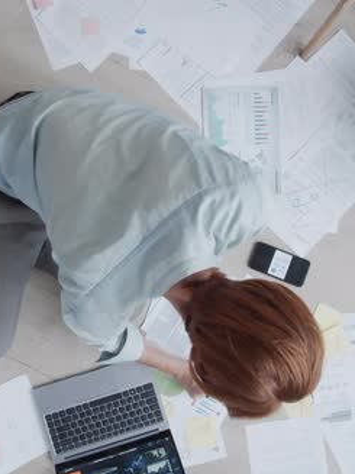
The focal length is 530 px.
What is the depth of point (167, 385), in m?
1.221
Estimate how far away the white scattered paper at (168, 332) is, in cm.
124.0
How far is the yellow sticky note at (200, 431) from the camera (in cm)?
122.9
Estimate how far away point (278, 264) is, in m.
1.269
